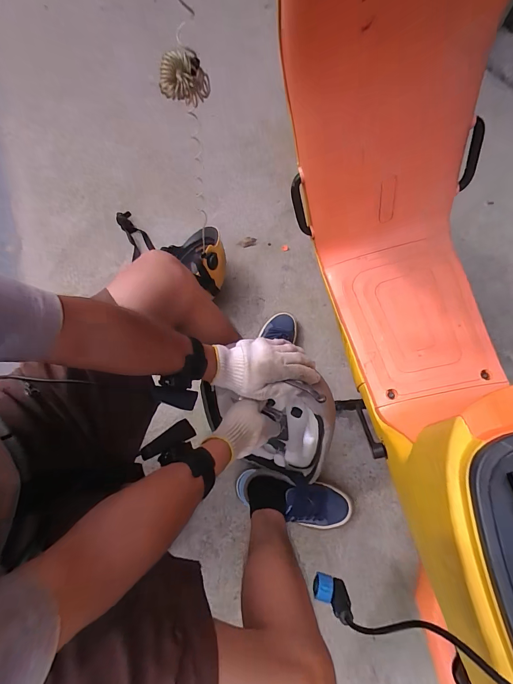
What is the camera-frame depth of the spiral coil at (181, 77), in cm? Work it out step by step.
Edges: (187, 47), (187, 105)
Actual span parallel to the image plane ≈ 6.8 cm
Apparent span = 105 - 47 = 58 px
Focal length ≈ 320 px
Distance = focal length · actual span / apparent span = 320 · 6.8 / 58 = 37.5 cm
